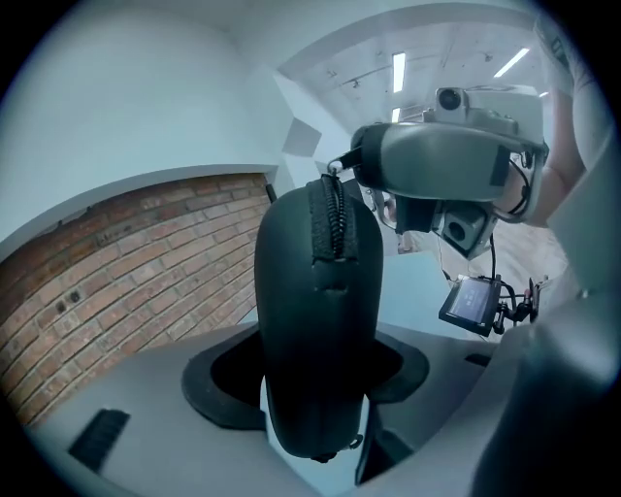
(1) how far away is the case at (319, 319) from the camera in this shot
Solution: 6.1 centimeters
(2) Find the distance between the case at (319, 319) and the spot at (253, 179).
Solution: 95.0 centimeters
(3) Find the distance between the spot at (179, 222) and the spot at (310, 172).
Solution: 92.2 centimeters
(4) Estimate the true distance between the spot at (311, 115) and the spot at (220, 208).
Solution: 98.8 centimeters
